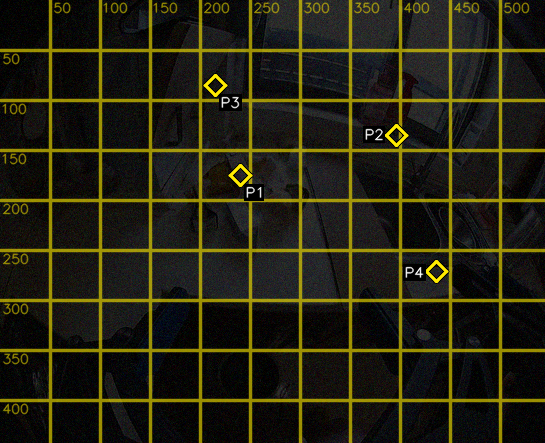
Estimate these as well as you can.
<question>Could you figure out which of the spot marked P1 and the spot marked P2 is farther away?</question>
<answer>the spot marked P2</answer>
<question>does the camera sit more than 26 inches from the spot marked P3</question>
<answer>no</answer>
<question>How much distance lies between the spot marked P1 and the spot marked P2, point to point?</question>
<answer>25.5 inches</answer>
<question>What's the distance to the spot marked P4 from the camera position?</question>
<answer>15.6 inches</answer>
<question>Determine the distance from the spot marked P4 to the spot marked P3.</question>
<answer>29.2 inches</answer>
